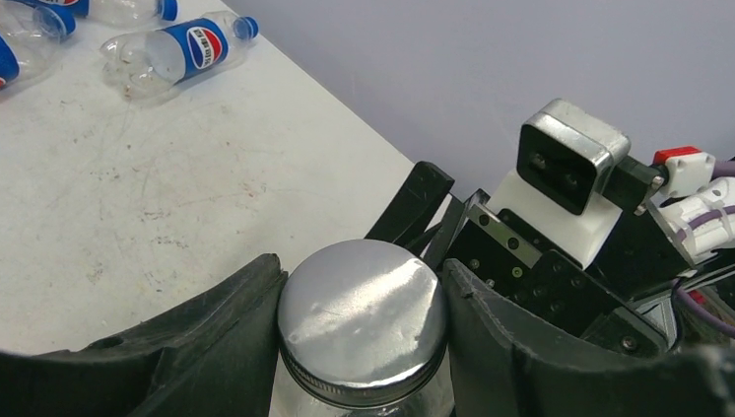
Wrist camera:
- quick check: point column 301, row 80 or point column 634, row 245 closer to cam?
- That would be point column 634, row 245.
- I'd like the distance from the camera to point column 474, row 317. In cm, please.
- Roughly 9.4 cm from the viewpoint.
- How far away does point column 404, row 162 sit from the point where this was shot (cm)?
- Depth: 68.2 cm.
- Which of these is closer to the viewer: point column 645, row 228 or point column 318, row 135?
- Point column 645, row 228 is closer.
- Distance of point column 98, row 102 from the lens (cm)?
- 45.1 cm, roughly.
